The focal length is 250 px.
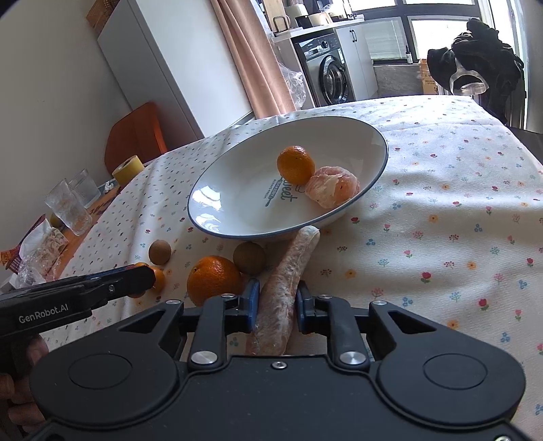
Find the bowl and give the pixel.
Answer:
(217, 231)

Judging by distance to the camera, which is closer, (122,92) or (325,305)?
(325,305)

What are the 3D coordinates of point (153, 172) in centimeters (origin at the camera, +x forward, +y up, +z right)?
(48.0, 11.0, -26.4)

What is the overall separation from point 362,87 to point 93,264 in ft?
7.843

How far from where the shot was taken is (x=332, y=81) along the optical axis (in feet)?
5.265

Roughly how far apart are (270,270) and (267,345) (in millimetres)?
98

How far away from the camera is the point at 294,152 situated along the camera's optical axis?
239 mm

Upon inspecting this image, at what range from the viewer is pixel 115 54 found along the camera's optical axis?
864 mm

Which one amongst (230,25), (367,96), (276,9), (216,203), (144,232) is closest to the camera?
(216,203)

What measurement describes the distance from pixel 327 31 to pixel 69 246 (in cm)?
201.1

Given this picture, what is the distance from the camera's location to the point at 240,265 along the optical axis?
0.193 m

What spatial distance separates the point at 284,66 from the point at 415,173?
1359 mm

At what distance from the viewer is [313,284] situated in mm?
173

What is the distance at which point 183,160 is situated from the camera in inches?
19.21

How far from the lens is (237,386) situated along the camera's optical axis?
47 millimetres

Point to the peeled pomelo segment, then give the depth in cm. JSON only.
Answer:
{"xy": [288, 277], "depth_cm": 12.3}

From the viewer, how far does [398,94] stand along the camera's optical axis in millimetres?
2205

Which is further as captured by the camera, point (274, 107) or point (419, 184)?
point (274, 107)

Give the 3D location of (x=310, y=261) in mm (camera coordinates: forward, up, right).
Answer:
(189, -28, 24)
